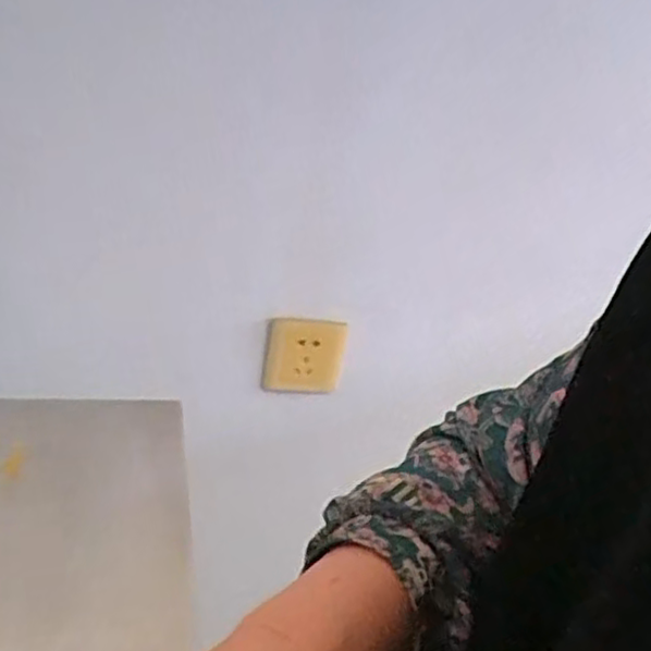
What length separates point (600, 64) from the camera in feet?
2.737

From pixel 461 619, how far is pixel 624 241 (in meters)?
0.772

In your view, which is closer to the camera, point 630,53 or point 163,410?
point 163,410

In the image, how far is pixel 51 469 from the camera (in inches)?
18.56

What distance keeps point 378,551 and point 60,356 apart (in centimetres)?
59.1

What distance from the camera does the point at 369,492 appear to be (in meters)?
0.363

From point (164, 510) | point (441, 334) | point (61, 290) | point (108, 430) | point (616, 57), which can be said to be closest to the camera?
point (164, 510)

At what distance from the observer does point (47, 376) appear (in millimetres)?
868

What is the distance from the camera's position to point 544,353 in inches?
41.05

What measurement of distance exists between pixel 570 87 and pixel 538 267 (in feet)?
0.753

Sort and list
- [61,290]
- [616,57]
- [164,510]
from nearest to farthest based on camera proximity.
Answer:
[164,510]
[61,290]
[616,57]

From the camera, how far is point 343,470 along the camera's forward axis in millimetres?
1010

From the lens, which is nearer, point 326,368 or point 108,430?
point 108,430

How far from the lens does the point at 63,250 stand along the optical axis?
0.663 metres

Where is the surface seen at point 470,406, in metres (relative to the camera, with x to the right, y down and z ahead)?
(0.078, 0.043, 0.415)

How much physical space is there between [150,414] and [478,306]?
0.526 m

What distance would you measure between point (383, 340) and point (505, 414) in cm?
53.8

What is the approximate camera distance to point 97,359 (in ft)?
2.725

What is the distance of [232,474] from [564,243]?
0.498 m

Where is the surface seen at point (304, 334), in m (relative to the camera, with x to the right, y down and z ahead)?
(-0.023, 0.010, 0.845)

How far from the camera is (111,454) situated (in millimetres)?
492

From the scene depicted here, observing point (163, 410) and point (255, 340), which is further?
point (255, 340)

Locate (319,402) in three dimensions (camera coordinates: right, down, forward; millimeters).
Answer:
(-7, 92, 928)
